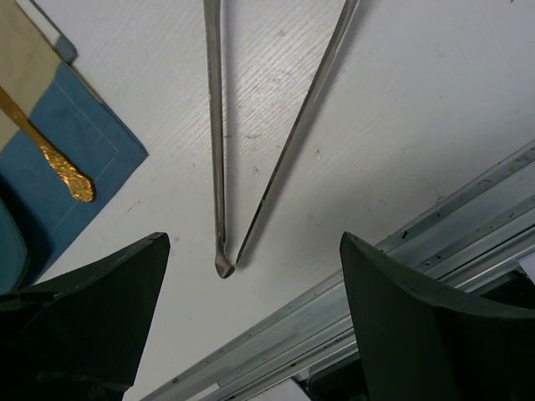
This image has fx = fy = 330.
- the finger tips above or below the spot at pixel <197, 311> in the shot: above
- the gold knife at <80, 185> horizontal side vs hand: left
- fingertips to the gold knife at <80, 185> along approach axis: 12 cm
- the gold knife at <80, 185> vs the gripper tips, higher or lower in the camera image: higher
